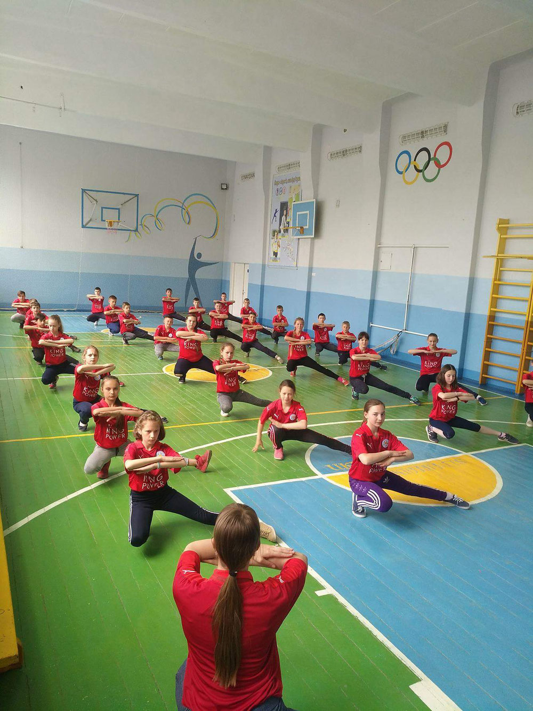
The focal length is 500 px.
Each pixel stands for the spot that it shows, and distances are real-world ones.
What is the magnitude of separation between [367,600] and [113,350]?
33.6ft

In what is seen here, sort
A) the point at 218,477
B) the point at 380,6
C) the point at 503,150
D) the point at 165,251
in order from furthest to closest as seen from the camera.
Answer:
the point at 165,251
the point at 503,150
the point at 380,6
the point at 218,477

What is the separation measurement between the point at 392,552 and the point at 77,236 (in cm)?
1875

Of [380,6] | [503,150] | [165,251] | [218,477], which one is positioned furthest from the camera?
[165,251]

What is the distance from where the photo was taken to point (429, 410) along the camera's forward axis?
9.02 m

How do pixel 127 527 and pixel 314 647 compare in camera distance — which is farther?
pixel 127 527

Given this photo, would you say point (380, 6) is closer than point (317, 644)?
No

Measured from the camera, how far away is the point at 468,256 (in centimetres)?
1134

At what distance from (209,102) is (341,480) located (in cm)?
1289

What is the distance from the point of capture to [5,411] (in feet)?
24.4

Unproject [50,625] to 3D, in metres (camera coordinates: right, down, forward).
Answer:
(-1.39, 1.74, 3.24)

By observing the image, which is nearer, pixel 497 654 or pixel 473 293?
pixel 497 654

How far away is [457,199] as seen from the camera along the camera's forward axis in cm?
1158

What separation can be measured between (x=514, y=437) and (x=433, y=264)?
19.7ft

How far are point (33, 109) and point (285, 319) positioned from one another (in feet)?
33.9

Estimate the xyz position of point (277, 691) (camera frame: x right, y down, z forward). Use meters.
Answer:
(0.05, 1.36, 2.04)

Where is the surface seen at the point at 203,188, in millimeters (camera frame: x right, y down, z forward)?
(-2755, -7313, 21922)

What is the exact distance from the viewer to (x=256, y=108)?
1305cm

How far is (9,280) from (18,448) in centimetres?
1509

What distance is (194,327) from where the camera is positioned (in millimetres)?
10070

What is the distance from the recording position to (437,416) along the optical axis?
7309 millimetres

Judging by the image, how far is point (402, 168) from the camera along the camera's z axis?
13.2 metres

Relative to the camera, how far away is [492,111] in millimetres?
10750
